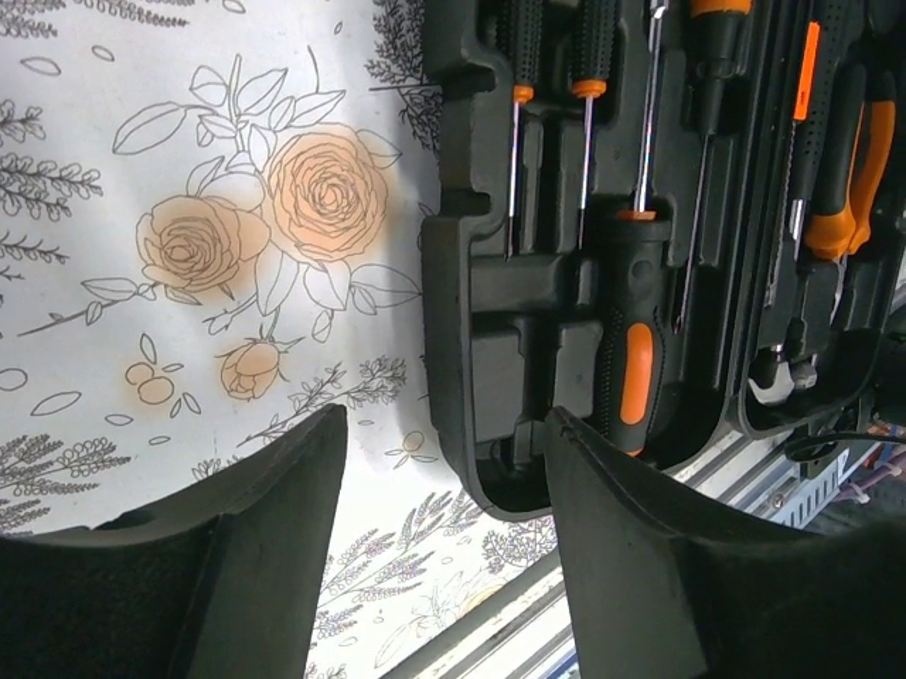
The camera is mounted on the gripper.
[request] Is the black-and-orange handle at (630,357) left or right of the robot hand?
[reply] right
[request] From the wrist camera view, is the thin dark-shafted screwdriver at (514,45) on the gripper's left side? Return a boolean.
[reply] false
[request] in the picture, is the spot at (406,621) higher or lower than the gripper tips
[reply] The spot at (406,621) is lower in the picture.
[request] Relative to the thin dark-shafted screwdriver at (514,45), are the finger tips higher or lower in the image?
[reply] In the image, the finger tips appear lower than the thin dark-shafted screwdriver at (514,45).
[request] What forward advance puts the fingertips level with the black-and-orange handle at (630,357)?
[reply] 4.7cm along the approach axis.
